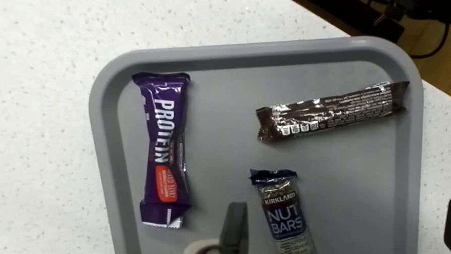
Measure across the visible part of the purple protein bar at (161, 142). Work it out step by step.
Real span ≈ 14.3 cm
Endpoints: (161, 74), (162, 226)
Span in pixels = √((162 - 161)² + (226 - 74)²) = 152 px
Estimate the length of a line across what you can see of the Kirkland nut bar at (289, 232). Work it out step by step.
Real span ≈ 3.7 cm
Endpoints: (273, 239), (308, 225)
Span in pixels = √((308 - 273)² + (239 - 225)²) = 38 px
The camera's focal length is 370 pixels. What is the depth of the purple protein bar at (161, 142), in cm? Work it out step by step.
Distance from the camera = focal length × real span / span in pixels = 370 × 14.3 / 152 = 34.8 cm
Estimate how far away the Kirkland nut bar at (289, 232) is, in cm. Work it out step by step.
Distance from the camera = focal length × real span / span in pixels = 370 × 3.7 / 38 = 36.0 cm
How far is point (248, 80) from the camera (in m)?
0.346
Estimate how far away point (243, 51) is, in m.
0.323
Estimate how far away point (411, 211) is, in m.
0.366
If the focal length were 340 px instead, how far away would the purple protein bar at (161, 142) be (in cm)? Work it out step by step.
Distance from the camera = focal length × real span / span in pixels = 340 × 14.3 / 152 = 32.0 cm
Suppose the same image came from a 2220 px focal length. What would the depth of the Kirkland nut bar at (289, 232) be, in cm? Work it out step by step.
Distance from the camera = focal length × real span / span in pixels = 2220 × 3.7 / 38 = 216.2 cm
